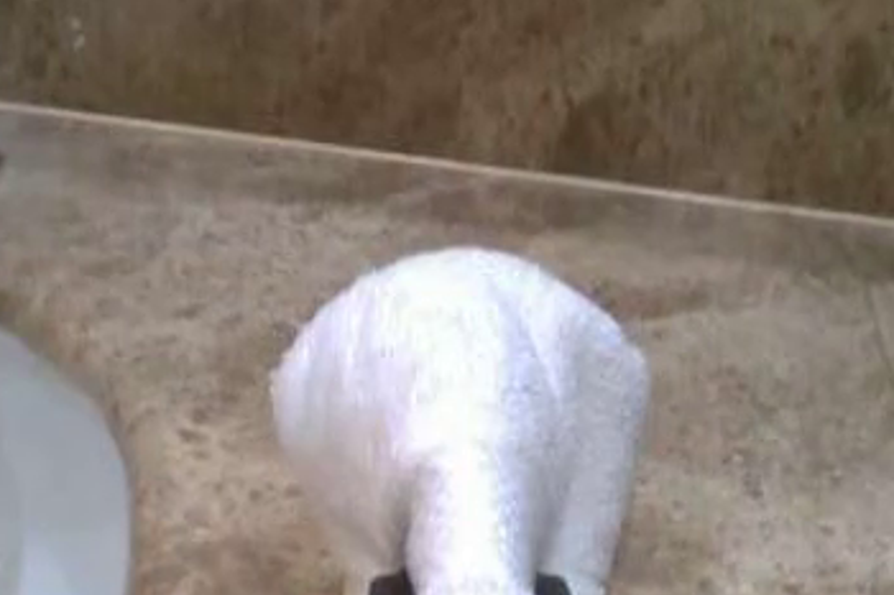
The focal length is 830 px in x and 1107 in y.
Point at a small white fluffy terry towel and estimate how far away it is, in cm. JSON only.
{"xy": [458, 404], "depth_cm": 20.3}
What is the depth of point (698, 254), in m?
0.384
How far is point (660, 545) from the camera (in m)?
0.271
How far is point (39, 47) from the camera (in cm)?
43.9
